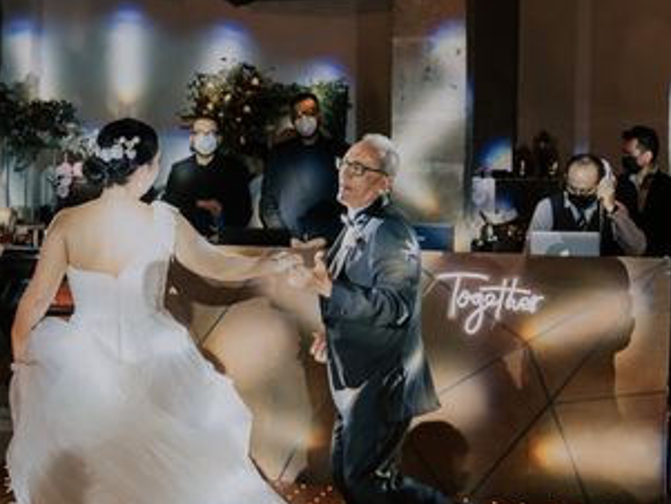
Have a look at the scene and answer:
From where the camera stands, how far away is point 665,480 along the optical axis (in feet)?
25.4

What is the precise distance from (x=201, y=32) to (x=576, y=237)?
8.06 metres

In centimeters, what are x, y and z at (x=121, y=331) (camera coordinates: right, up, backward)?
(-78, -29, -529)

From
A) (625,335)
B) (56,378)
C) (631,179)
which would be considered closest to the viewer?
(56,378)

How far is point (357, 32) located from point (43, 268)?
9.93 meters

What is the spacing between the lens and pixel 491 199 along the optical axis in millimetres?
10715

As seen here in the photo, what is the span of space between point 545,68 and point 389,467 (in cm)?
937

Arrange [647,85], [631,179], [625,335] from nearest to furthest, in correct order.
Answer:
[625,335], [631,179], [647,85]

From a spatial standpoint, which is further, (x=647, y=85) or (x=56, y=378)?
(x=647, y=85)

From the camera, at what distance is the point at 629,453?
7.74m

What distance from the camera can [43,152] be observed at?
15196 mm

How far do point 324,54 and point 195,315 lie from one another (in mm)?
7081

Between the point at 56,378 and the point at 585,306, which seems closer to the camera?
the point at 56,378

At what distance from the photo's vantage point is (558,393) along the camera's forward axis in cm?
779

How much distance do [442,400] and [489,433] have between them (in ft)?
0.99

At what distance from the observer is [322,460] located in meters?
8.10

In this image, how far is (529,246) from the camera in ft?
26.8

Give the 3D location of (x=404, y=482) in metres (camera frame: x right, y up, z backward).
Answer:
(0.27, -0.90, -5.76)

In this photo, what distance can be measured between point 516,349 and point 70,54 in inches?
358

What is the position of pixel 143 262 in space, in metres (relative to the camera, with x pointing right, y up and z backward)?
(-0.71, -0.04, -5.34)

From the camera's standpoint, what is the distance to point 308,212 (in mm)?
10131

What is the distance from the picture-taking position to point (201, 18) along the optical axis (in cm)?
1527

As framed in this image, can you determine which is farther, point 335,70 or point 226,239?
point 335,70
